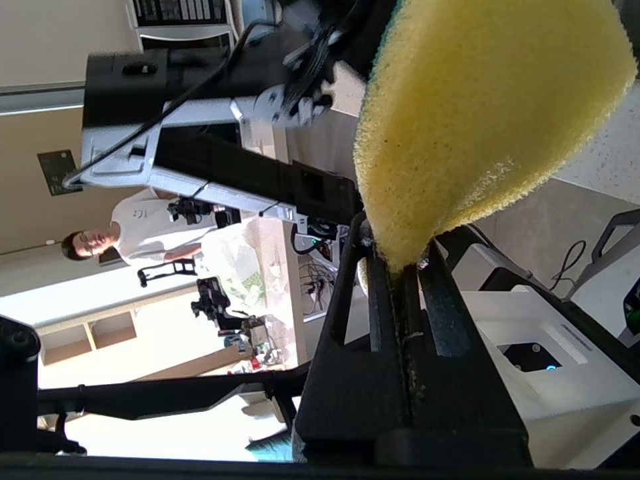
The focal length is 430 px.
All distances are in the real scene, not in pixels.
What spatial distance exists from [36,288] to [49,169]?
2.636ft

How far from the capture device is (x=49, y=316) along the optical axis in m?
3.129

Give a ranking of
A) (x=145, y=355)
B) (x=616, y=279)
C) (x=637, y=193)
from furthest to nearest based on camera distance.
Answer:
1. (x=145, y=355)
2. (x=616, y=279)
3. (x=637, y=193)

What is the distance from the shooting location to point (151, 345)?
4.206 metres

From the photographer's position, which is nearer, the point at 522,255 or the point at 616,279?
the point at 616,279

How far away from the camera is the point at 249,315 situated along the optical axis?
2003 millimetres

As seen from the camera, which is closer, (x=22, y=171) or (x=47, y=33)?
(x=47, y=33)

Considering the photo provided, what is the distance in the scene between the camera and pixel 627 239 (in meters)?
0.994

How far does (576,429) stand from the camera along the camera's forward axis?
37.1cm

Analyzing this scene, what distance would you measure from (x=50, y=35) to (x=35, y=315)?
2293mm

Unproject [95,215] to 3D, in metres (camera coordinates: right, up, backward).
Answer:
(-1.668, 0.181, -3.344)

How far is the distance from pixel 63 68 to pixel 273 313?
3.795 feet

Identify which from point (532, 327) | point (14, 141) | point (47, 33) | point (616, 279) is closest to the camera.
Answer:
point (532, 327)

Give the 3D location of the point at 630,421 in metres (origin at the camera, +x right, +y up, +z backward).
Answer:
(0.312, -0.182, -0.414)

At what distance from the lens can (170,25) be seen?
1213 mm

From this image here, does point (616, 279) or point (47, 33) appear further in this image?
point (47, 33)

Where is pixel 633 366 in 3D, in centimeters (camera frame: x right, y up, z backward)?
(36.0, -14.5, -47.3)

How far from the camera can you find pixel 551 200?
56.98 inches

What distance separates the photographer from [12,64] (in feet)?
4.791

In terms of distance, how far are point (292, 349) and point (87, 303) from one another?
2.169 meters

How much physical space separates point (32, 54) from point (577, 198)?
1827 millimetres

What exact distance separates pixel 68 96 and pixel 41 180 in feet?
6.055

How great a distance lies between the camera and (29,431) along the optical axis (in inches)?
6.98
